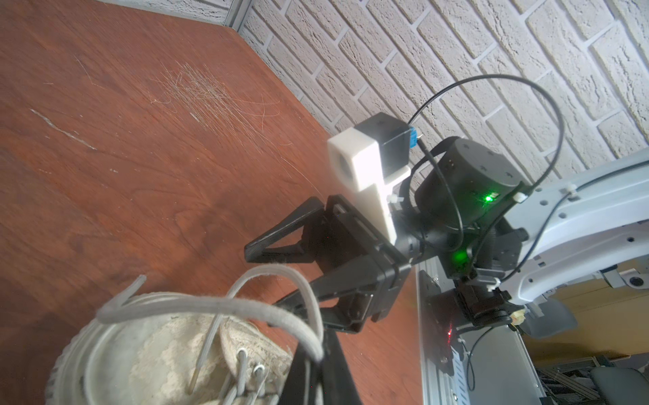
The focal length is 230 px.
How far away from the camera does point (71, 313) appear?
0.507 ft

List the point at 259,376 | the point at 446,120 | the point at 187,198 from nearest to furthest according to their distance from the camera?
the point at 259,376
the point at 187,198
the point at 446,120

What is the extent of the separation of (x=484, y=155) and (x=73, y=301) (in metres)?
0.339

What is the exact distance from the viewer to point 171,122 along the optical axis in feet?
0.966

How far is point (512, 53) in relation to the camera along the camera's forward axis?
463 mm

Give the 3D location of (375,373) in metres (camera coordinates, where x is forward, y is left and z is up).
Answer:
(0.297, -0.073, -0.201)

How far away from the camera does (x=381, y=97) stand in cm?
57.7

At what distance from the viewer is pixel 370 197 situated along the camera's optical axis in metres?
0.176

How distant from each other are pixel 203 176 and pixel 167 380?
0.204 meters

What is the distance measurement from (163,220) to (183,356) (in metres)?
0.127

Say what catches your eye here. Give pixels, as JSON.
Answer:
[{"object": "cream lace", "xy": [211, 306]}]

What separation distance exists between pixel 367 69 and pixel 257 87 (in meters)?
0.273

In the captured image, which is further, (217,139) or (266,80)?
(266,80)

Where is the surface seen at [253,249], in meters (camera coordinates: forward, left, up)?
(0.176, 0.051, -0.029)

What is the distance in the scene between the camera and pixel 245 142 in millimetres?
366

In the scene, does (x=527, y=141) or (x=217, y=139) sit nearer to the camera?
(x=217, y=139)

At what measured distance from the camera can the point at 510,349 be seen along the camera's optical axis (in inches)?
25.59

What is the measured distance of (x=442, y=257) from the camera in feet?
0.884
